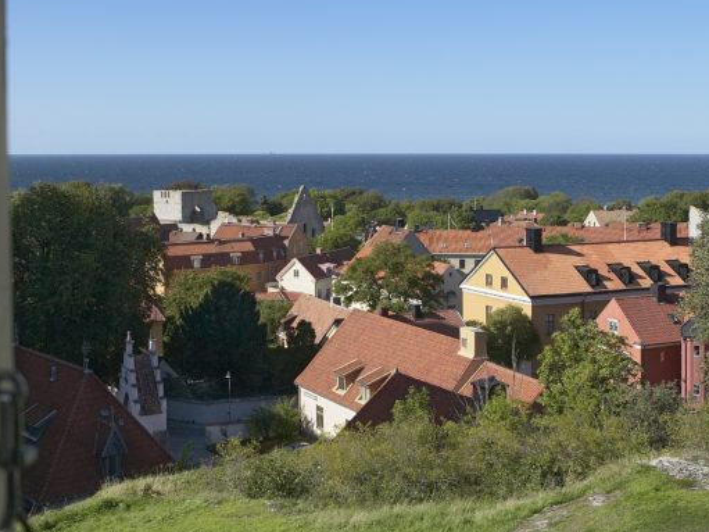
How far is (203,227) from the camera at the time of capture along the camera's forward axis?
43573 millimetres

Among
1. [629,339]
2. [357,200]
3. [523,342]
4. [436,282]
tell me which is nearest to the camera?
[629,339]

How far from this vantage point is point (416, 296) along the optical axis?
24.1 m

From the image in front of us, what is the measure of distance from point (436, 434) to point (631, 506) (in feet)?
11.9

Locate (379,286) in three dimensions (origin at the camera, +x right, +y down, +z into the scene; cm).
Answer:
(56, 47, 2402)

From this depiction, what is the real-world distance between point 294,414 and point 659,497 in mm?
11292

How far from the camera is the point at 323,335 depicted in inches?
864

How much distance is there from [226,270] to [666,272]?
10.2m

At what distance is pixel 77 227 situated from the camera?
19.4m

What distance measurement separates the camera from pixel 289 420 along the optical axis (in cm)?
1614

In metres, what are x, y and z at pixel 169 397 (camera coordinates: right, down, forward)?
(-3.38, 2.42, 19.25)

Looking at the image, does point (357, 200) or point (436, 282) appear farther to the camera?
point (357, 200)

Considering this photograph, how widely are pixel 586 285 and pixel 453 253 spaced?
1084 centimetres

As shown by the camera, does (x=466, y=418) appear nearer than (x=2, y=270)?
No

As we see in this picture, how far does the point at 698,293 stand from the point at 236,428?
28.7 ft

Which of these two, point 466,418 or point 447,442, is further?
point 466,418

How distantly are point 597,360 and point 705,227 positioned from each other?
1.91 metres

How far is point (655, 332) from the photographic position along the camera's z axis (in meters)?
16.8

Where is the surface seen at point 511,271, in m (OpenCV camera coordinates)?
(3.22, 0.12, 22.00)

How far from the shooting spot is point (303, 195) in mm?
42366

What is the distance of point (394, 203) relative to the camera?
6069cm

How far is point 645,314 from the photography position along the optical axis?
56.1ft

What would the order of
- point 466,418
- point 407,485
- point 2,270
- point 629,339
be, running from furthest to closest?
1. point 629,339
2. point 466,418
3. point 407,485
4. point 2,270
